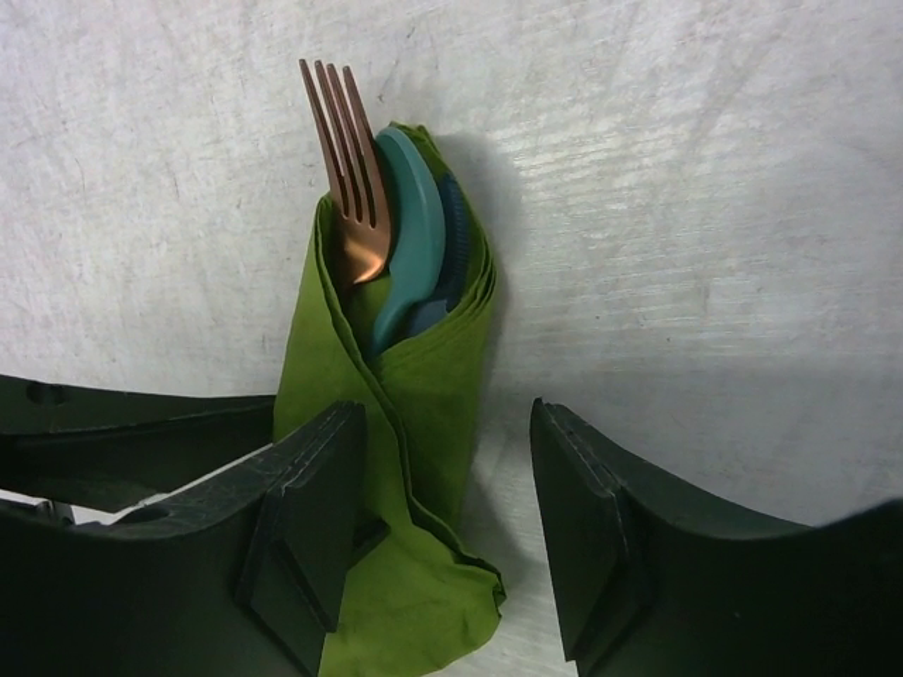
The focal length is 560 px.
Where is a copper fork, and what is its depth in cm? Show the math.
Pixel: (353, 168)
Endpoints: (331, 64), (370, 279)
Apparent span = √((370 - 331)² + (279 - 64)²) = 219 px
Physical span ≈ 5.7 cm
Distance from the camera = focal length × physical span / apparent span = 560 × 5.7 / 219 = 14.6 cm
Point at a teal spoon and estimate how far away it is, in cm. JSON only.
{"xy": [415, 264], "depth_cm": 14.5}
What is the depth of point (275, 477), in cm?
8.9
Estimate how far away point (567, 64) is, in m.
0.128
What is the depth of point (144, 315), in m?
0.243
